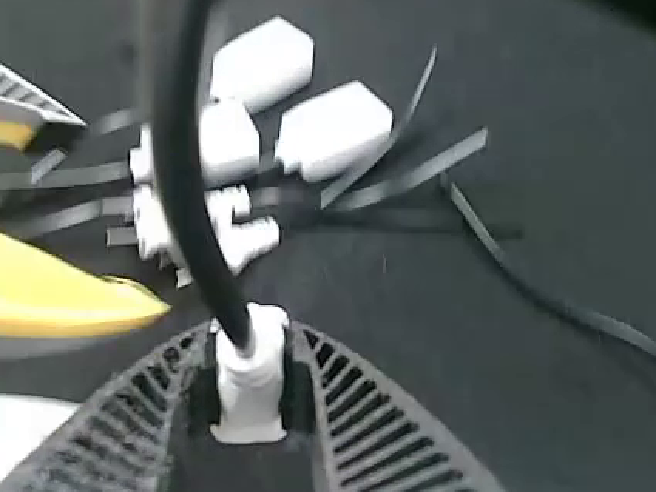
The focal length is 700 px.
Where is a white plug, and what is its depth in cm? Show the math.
Location: (247, 392)
Edge pixels: (216, 374), (284, 375)
Size in pixels = sqrt((284 - 216)^2 + (375 - 374)^2) = 68 px
Real size ≈ 1.2 cm
Depth = focal length * real size / size in pixels = 700 * 1.2 / 68 = 12.4 cm
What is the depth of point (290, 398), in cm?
12.0
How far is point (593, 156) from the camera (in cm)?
33.1
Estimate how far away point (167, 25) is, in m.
0.07
